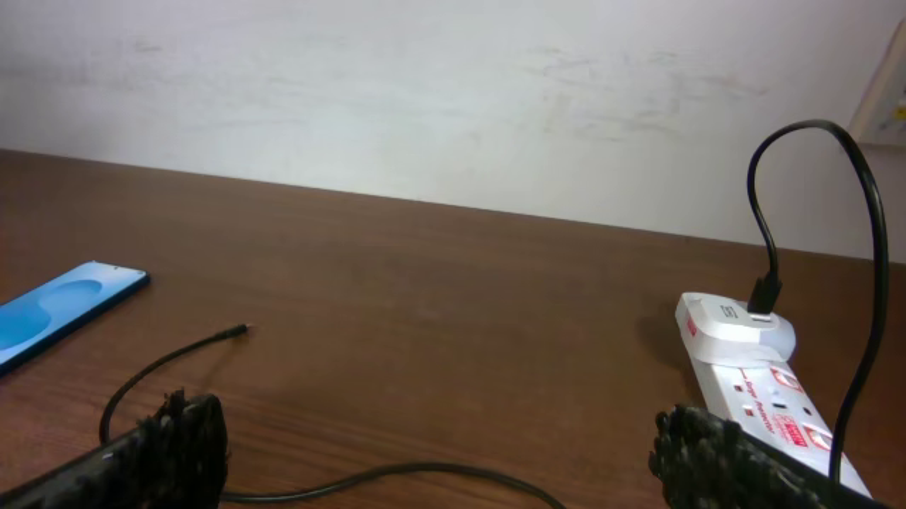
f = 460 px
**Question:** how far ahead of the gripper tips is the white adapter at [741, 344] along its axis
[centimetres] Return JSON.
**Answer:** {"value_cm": 19.7}

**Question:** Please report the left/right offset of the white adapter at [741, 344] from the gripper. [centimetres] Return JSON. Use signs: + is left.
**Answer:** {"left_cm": -20.6}

